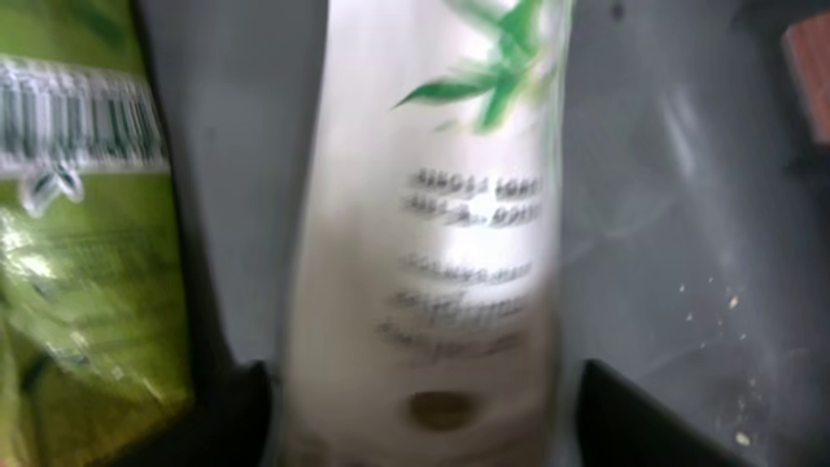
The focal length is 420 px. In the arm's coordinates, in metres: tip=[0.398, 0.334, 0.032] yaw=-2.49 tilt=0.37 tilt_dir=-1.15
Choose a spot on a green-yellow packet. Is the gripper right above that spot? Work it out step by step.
Green-yellow packet: pixel (94, 330)
Where the gripper would land: (408, 362)
Gap right in the image ≈ -0.061 m
Gap up in the image ≈ 0.017 m
Image right, in the arm's axes = (cos(yaw), sin(yaw)) = (cos(-2.49), sin(-2.49)) = (-0.795, -0.606)
Image up, in the arm's axes = (-sin(yaw), cos(yaw)) = (0.606, -0.795)
Move = gap right × image right + gap up × image up = -0.061 × (-0.795, -0.606) + 0.017 × (0.606, -0.795) = (0.059, 0.023) m
New position = tip + move = (0.398, 0.334) + (0.059, 0.023) = (0.457, 0.357) m
Distance to move = √(0.059² + 0.023²) = 0.063 m
Lined up (within 0.02 m)? 0.063 ≥ 0.02, so no
